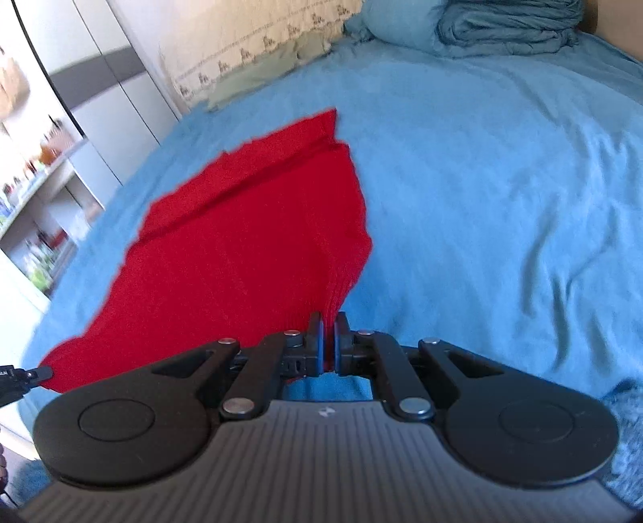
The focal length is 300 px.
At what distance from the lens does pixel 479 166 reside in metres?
0.250

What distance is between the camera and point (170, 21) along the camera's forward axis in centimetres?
133.7

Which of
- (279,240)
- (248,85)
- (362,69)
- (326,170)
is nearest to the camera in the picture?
(279,240)

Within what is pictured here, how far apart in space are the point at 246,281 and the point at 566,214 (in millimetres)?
275

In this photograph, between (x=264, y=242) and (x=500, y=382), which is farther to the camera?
(x=264, y=242)

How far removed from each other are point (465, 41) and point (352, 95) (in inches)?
11.10

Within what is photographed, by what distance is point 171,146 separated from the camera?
1.065m

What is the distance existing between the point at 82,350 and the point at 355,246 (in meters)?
0.365

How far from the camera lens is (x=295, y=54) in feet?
3.702

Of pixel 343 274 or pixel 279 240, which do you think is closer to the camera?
pixel 343 274

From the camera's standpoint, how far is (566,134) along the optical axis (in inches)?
8.75

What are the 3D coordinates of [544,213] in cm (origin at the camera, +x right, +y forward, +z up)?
(16.8, 18.4, 3.1)

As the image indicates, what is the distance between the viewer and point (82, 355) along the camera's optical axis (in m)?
0.269

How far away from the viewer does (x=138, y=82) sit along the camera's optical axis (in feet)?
4.703

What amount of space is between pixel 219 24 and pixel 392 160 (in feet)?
5.772

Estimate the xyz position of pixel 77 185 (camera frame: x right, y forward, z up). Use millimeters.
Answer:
(-1295, 1134, 358)

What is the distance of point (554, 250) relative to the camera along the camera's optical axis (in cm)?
16.3

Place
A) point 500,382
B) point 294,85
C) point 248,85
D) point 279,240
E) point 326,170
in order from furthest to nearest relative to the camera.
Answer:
point 248,85 > point 294,85 > point 326,170 > point 279,240 > point 500,382

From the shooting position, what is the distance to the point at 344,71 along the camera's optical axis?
28.00 inches

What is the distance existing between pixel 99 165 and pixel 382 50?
1293 millimetres

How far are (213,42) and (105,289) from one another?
166.2cm

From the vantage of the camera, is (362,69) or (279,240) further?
(362,69)

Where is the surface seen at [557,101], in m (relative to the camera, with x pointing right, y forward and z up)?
(0.298, 0.261, 0.196)
